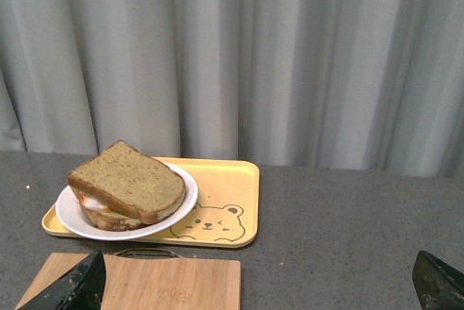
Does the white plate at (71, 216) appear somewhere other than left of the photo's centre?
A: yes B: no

B

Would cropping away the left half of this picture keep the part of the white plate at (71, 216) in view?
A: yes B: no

B

